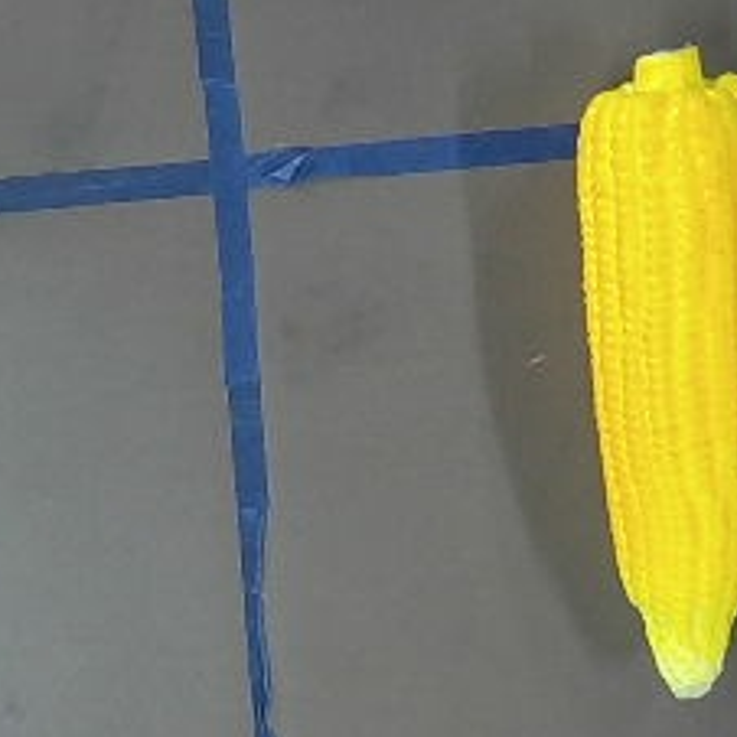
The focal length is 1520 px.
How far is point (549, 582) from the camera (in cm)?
47.5
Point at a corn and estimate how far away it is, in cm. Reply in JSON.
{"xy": [676, 203], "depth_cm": 39.8}
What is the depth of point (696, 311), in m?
0.405
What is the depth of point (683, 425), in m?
0.415
